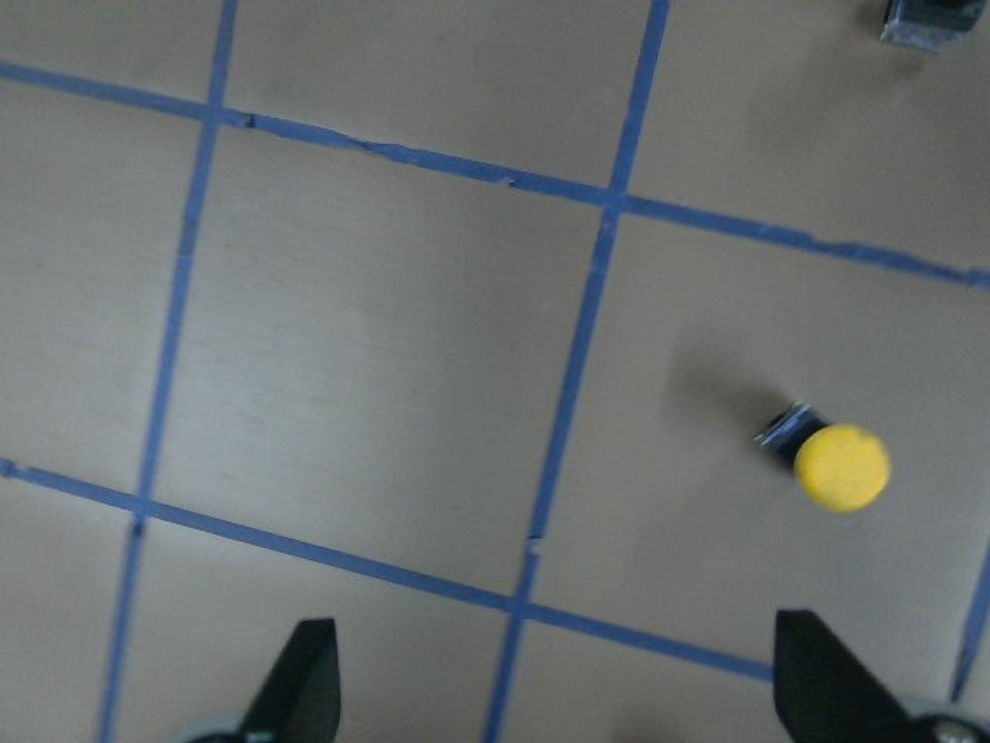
[request] remaining end effector advance to the yellow cap at (843, 463), in m?
[reply] 0.159
[request] What direction, left or right, puts the gripper in line with the yellow cap at (843, 463)?
[reply] right
